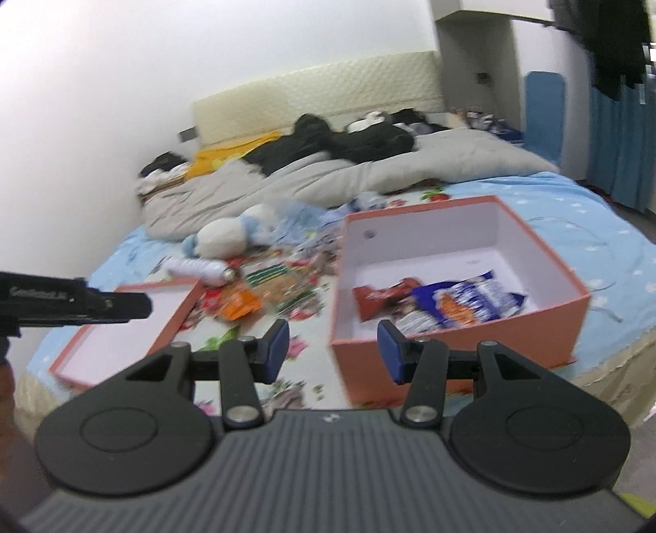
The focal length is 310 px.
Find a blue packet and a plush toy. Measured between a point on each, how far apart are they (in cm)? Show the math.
Blue packet: at (474, 300), depth ≈ 40.4 cm
Plush toy: at (226, 238), depth ≈ 69.2 cm
Difference across the image ≈ 47.0 cm
Depth difference = 69.2 − 40.4 = 28.8 cm
Straight-line distance = √(difference across the image² + depth difference²) = √(47.0² + 28.8²) = 55.1 cm
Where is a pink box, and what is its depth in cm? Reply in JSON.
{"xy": [454, 239], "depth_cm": 58.4}
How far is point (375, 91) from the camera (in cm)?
187.7
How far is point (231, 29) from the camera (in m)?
1.684
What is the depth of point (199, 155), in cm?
197.4
